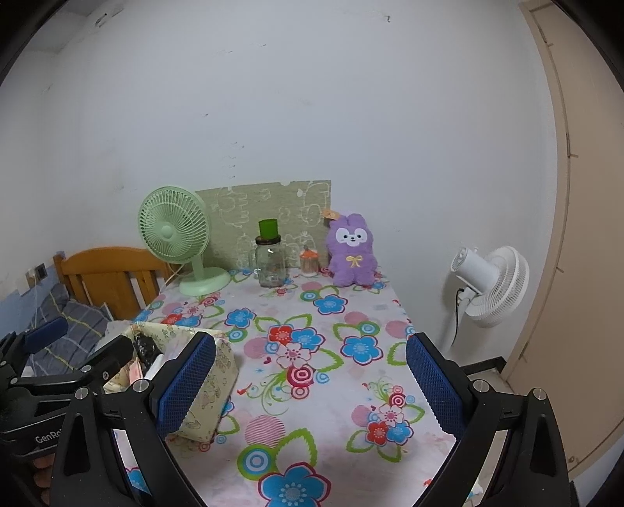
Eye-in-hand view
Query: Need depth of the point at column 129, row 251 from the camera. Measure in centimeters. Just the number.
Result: 75.9
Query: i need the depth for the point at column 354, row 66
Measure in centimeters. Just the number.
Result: 54.4
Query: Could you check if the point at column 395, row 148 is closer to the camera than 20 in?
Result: No
